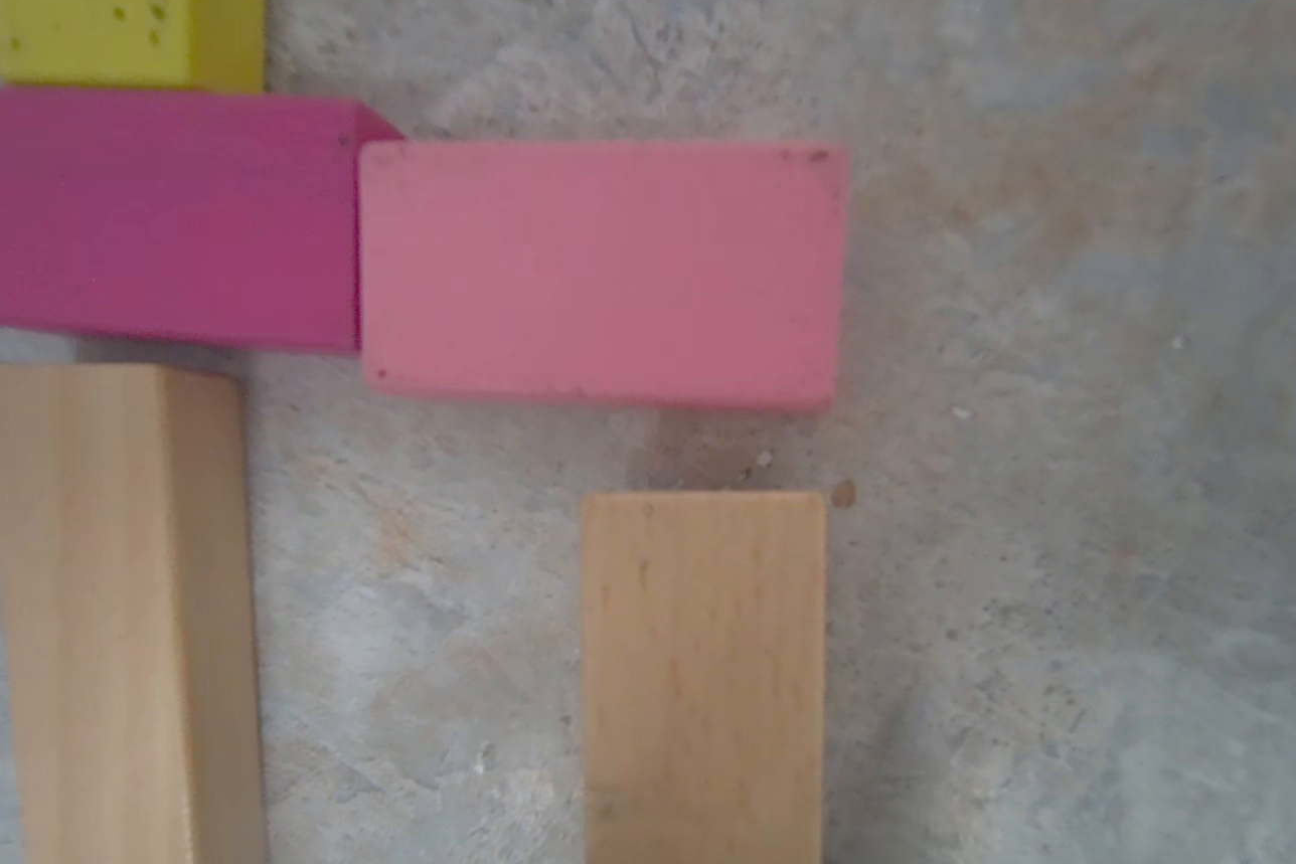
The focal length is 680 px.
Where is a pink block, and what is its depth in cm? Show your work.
Position in the image: (567, 270)
Edges: (362, 272), (841, 277)
Size in the image = √((841 - 362)² + (277 - 272)²) = 479 px
True size ≈ 6.1 cm
Depth = focal length · true size / size in the image = 680 · 6.1 / 479 = 8.7 cm
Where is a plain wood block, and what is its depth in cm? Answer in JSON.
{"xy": [117, 496], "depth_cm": 9.7}
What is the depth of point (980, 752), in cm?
10.0
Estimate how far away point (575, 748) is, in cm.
10.7
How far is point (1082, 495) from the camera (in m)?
0.094
